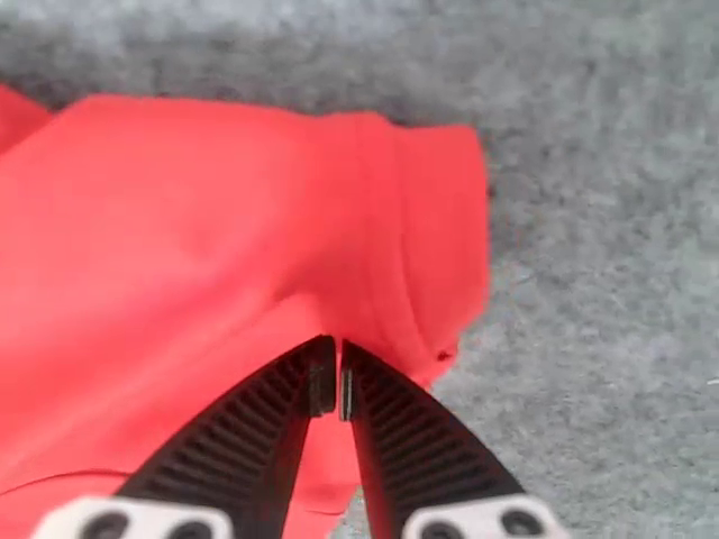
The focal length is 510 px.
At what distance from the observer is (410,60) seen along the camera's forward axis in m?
0.106

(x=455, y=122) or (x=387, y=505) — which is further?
(x=455, y=122)

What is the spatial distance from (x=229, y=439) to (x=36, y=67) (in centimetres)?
9.0

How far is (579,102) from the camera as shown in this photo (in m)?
0.110

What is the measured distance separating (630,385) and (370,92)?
4.39 inches

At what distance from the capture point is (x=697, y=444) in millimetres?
160

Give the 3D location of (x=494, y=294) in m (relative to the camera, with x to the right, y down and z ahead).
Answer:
(0.033, 0.007, 0.134)

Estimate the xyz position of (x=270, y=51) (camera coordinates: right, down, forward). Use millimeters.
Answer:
(-21, -46, 106)

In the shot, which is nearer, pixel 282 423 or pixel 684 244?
pixel 282 423

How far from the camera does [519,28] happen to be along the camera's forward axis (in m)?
0.103

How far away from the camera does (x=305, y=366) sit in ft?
0.399

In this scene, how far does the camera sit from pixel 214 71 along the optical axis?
4.28 inches

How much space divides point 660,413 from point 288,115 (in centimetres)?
13.8

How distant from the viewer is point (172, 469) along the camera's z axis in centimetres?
8.5

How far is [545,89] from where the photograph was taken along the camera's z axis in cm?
10.8

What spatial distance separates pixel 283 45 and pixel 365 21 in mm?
18

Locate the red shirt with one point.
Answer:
[202,213]

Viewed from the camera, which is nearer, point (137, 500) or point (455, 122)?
point (137, 500)
